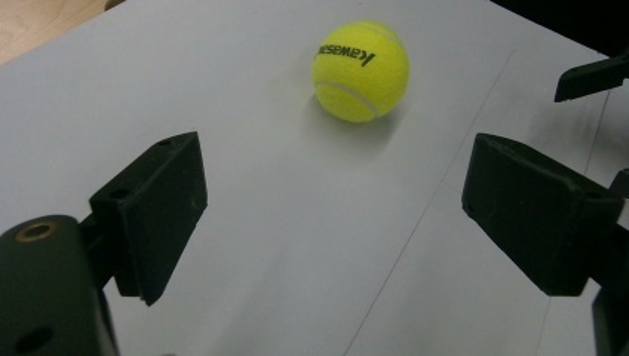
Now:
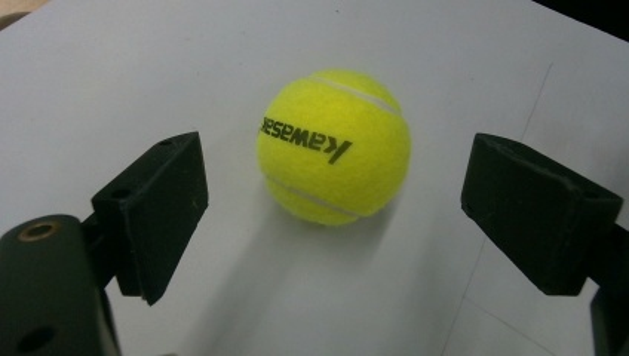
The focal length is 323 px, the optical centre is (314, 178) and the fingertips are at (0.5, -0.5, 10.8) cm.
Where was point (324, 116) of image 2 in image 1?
[360, 40]
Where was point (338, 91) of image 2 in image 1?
[368, 28]
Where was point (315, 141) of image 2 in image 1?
[354, 53]
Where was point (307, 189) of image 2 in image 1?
[347, 83]
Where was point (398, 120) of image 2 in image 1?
[401, 49]
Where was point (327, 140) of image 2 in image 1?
[361, 52]
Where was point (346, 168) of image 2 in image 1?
[371, 69]
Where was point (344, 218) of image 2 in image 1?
[366, 111]
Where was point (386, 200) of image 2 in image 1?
[394, 103]
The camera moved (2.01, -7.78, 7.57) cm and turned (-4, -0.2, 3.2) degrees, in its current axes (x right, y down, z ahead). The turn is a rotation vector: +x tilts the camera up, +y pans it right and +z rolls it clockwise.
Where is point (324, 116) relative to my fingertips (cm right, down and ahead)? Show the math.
Match in image 1: (360, 40)
Lens distortion: small
With the camera's turn undone = (360, 40) rotated by (4, 0.2, -3.2) degrees = (354, 10)
Parallax in y = 10 - 116 = -106 px
Pixels from centre = 10 - 178 = -168 px
Depth = (focal length * move down - pixels from centre * move ahead) / parallax = (323 * (-7.78) - (-168) * 7.57) / (-106) = (-2512.94 - (-1271.76)) / (-106) = -1241.18 / (-106) = 11.7 cm
Right of the camera = (x - centre x) * depth / focal length = (324 - 314) * 11.7 / 323 = 0.4 cm
Down from the camera = (y - centre y) * depth / focal length = (116 - 178) * 11.7 / 323 = -2.2 cm
From the fingertips = (right, down, depth) - fingertips = (0.4, -2.2, 11.7) - (0.5, -0.5, 10.8) = (-0.1, -1.7, 0.9) cm
Between the fingers? maybe
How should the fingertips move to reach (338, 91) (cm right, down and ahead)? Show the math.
Match in image 1: (368, 28)
Lens distortion: small
With the camera's turn undone = (368, 28) rotated by (4, 0.2, -3.2) degrees = (362, -3)
Parallax in y = -3 - 91 = -94 px
Pixels from centre = -3 - 178 = -181 px
Depth = (focal length * move down - pixels from centre * move ahead) / parallax = (323 * (-7.78) - (-181) * 7.57) / (-94) = (-2512.94 - (-1370.17)) / (-94) = -1142.77 / (-94) = 12.2 cm
Right of the camera = (x - centre x) * depth / focal length = (338 - 314) * 12.2 / 323 = 0.9 cm
Down from the camera = (y - centre y) * depth / focal length = (91 - 178) * 12.2 / 323 = -3.3 cm
From the fingertips = (right, down, depth) - fingertips = (0.9, -3.3, 12.2) - (0.5, -0.5, 10.8) = (0.4, -2.8, 1.4) cm
Between the fingers? no
